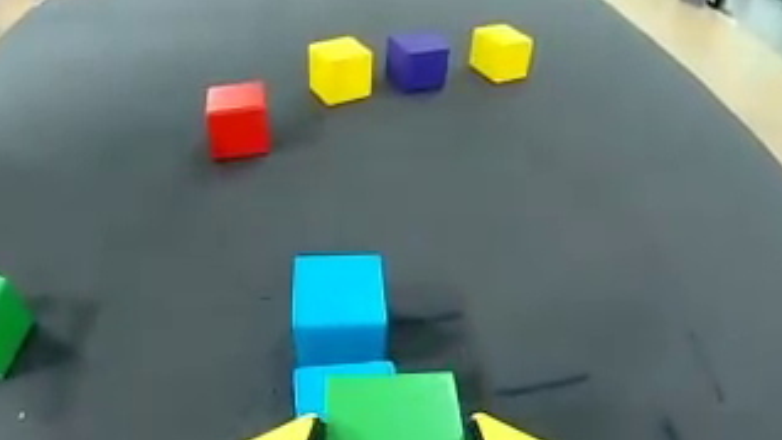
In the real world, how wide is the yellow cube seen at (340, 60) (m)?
0.037
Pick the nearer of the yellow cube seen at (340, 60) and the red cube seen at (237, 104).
red cube
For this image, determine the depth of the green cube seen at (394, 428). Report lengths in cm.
10.6
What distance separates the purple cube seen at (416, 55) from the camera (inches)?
12.1
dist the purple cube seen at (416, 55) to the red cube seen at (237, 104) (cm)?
11.7
